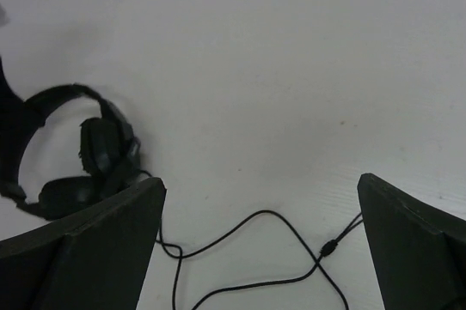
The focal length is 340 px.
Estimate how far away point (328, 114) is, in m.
0.429
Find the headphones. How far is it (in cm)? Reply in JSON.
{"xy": [109, 144], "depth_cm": 40.0}
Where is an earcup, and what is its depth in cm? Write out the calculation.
Position in the image: (65, 196)
Edges: (40, 204), (95, 186)
Apparent size = √((95 - 40)² + (204 - 186)²) = 58 px
Physical size ≈ 6.4 cm
Depth = focal length · physical size / apparent size = 340 · 6.4 / 58 = 37.5 cm
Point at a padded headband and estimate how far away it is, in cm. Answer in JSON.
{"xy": [39, 106], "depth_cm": 44.9}
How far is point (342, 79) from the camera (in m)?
0.443
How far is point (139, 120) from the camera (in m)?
0.481
